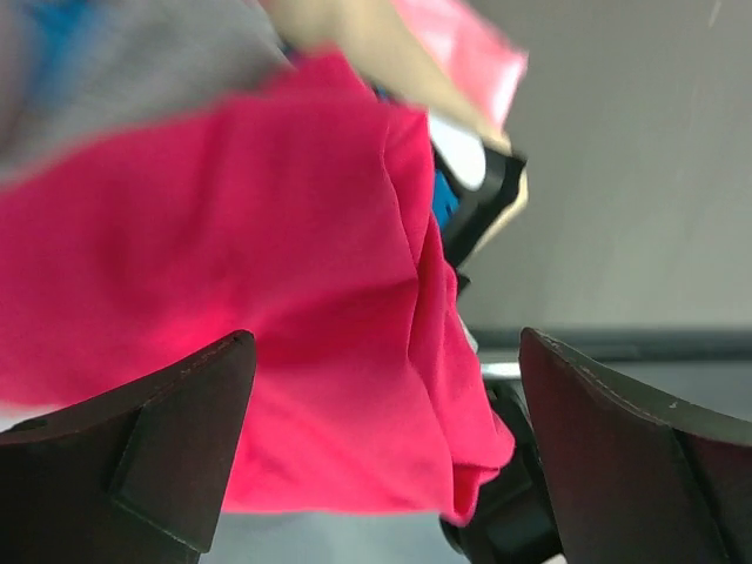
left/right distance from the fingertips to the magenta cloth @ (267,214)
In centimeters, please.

Left: 3.7 cm

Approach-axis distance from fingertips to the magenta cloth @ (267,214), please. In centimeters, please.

2.8 cm

